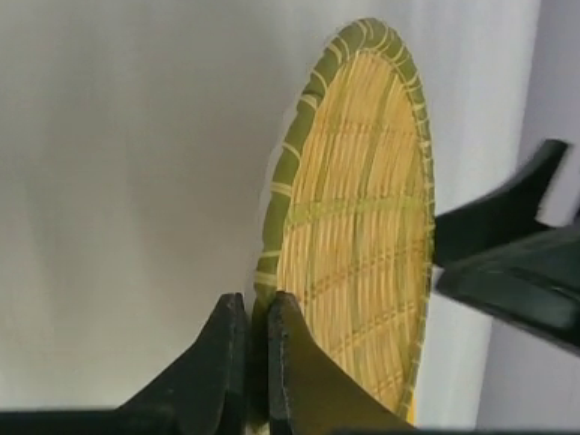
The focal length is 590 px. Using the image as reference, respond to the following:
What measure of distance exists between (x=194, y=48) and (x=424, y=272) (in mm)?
143

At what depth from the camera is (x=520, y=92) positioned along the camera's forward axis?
698 mm

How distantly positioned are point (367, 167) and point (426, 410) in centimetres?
45.9

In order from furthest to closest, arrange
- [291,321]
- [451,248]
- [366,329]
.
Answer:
1. [451,248]
2. [366,329]
3. [291,321]

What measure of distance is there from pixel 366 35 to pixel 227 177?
93 mm

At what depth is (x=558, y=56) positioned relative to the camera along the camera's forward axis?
724 mm

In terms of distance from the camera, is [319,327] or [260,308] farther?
[319,327]

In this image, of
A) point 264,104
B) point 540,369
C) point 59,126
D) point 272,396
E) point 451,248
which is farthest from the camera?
point 540,369

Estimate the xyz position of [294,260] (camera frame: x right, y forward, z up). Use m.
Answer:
(0.001, 0.175, -0.013)

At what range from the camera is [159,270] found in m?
0.225

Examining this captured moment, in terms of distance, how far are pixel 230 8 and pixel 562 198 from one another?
2.114 feet

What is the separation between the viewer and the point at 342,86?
0.181 metres

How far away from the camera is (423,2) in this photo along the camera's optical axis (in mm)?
399

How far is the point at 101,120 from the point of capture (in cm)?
18.9

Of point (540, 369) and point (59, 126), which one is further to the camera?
point (540, 369)

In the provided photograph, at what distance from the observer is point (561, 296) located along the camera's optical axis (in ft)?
0.922

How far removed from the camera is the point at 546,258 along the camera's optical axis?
0.917 feet

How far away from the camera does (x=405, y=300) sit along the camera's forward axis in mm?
263

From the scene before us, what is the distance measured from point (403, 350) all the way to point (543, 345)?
25.16 inches

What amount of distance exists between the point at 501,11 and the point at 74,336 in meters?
0.514

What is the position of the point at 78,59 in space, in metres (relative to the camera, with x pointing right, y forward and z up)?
(-0.065, 0.178, 0.049)

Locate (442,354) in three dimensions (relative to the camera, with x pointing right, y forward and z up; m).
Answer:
(0.159, 0.618, -0.144)

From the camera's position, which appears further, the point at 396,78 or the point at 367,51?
the point at 396,78
